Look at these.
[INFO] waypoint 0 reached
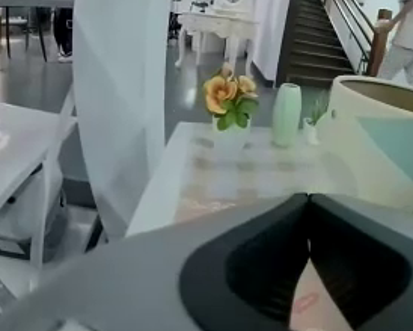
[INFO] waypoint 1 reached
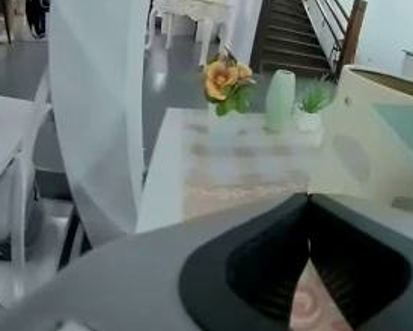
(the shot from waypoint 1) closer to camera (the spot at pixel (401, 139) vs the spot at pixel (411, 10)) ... the spot at pixel (401, 139)
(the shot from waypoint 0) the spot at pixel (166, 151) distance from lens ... 0.43 meters
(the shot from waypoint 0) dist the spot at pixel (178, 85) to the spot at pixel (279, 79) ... 1.16 meters
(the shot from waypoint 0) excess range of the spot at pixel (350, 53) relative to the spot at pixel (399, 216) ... 2.84 meters
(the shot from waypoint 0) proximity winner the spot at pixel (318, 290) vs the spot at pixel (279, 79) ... the spot at pixel (318, 290)
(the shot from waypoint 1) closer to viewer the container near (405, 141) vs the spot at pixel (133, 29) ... the container near (405, 141)
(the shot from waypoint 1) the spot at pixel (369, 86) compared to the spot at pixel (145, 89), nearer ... the spot at pixel (369, 86)
